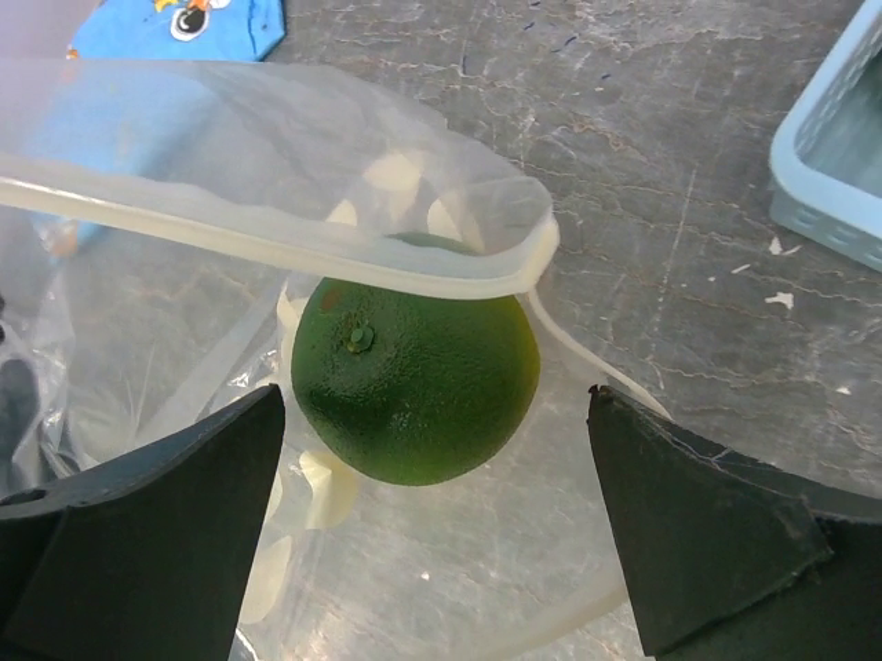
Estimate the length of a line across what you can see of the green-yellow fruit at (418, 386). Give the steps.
Physical span: about 6.8 cm
Endpoints: (292, 374), (532, 397)
Span in pixels = sqrt((532 - 292)^2 + (397 - 374)^2) = 241 px
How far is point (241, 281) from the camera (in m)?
0.380
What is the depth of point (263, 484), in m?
0.131
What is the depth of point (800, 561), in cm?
6.3
